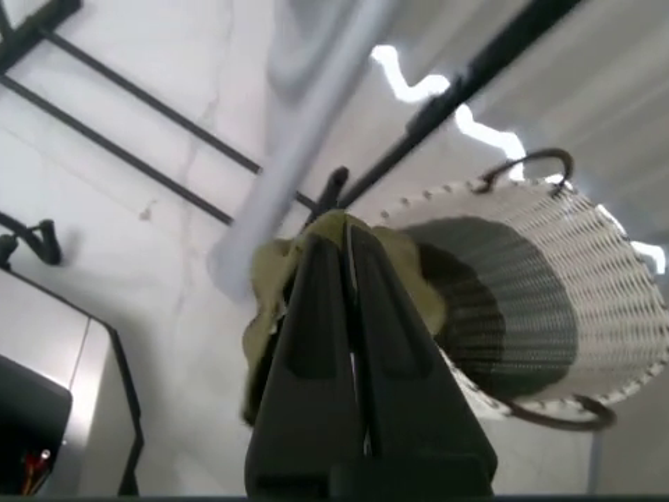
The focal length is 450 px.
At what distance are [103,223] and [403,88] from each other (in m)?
0.85

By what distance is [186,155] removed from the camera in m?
0.95

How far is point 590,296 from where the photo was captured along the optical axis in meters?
0.80

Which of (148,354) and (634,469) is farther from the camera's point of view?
(634,469)

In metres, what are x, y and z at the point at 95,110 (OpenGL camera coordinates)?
(-0.500, 0.293, -0.901)

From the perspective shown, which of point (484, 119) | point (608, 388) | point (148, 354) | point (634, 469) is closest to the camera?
point (608, 388)

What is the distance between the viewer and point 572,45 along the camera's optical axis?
104.9cm

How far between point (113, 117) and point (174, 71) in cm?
18.5

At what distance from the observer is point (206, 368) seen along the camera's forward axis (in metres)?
0.84

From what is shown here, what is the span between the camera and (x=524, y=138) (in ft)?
4.33

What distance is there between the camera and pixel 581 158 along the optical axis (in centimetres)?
124.4

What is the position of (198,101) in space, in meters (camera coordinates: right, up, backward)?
(-0.309, 0.339, -0.998)

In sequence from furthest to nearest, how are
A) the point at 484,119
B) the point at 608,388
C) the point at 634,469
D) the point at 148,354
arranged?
1. the point at 484,119
2. the point at 634,469
3. the point at 148,354
4. the point at 608,388

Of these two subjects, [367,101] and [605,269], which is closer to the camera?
[605,269]

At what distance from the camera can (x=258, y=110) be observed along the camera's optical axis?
104.8 centimetres

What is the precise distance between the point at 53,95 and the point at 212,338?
0.59 m

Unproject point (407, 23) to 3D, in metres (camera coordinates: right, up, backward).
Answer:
(0.184, 0.580, -1.158)

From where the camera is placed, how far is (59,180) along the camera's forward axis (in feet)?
2.73

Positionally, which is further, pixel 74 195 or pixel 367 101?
pixel 367 101

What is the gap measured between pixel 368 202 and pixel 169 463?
0.70m

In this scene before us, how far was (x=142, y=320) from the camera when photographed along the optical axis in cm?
82.1

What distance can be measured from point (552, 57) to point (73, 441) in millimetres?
1219

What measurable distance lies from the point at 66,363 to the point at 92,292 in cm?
29.6
